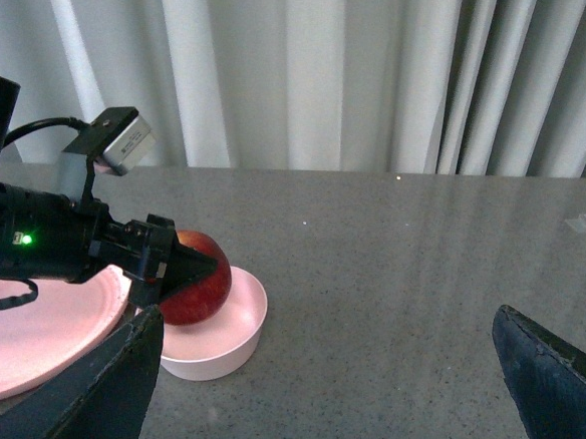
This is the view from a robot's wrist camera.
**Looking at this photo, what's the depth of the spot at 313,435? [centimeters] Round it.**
Roughly 31cm.

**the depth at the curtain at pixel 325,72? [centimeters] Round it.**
Maybe 62cm.

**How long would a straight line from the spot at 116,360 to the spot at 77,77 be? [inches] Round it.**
About 28in.

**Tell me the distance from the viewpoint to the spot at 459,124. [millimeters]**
That's 633mm.

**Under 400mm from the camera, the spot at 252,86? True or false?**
false

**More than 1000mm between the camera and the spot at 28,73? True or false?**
false

